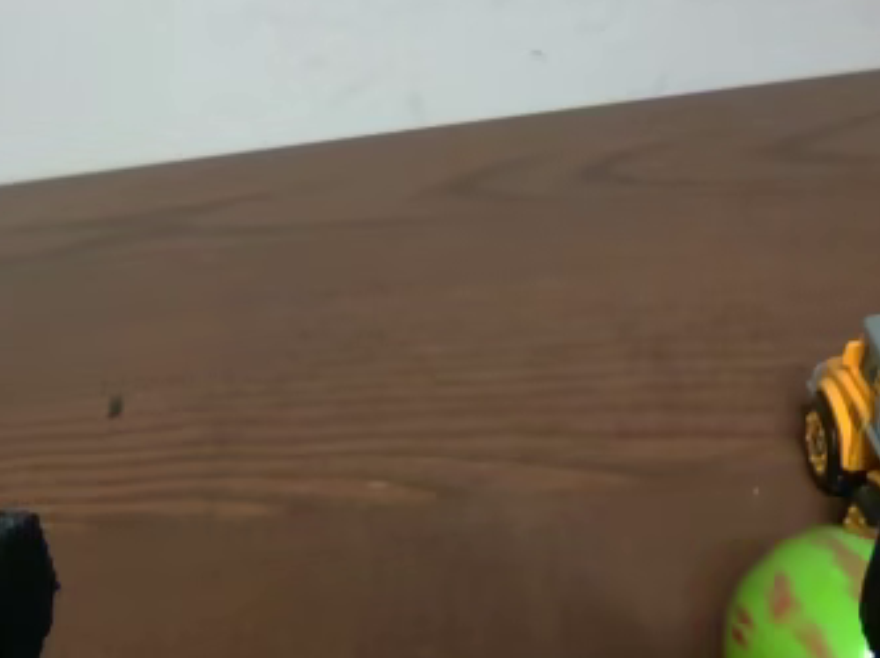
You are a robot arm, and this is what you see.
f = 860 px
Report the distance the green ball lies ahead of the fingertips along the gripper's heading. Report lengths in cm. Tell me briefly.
Approx. 6.8 cm.
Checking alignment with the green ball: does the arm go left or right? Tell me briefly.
Right, no doubt.
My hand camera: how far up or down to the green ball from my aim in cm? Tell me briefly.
About 9.9 cm down.
